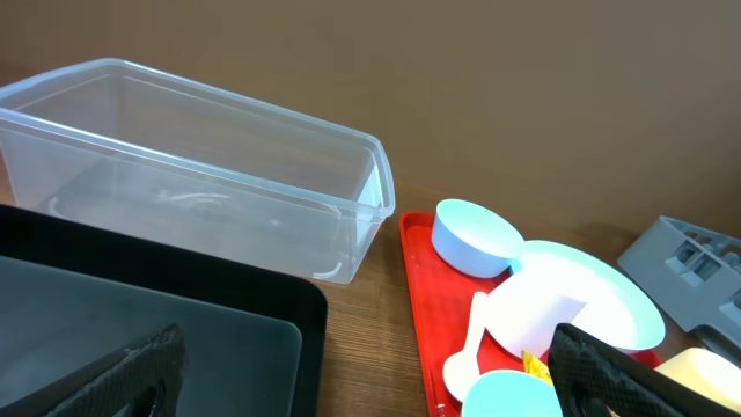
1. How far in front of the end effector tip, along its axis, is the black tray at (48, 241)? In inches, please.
Looks like 6.4in.
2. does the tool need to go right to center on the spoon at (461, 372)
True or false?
True.
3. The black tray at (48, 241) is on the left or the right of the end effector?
Hmm, left.
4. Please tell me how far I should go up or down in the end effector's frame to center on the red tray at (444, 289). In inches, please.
In the tool frame, the vertical correction needed to align with the red tray at (444, 289) is 7.6in down.
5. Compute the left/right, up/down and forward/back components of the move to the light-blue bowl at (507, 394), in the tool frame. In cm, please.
The gripper should go 10.1cm to the right, 16.9cm down and 11.5cm forward.
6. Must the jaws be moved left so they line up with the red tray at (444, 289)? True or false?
False.
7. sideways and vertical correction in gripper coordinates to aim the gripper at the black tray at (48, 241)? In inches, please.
To line the gripper up with the black tray at (48, 241) in its own frame, it should move 9.3in to the left and 2.7in down.
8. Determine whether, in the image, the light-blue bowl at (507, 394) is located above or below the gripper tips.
In the image, the light-blue bowl at (507, 394) is below the gripper tips.
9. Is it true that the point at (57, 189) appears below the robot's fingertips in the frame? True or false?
False.
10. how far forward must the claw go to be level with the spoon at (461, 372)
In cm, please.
Around 15.4cm forward.
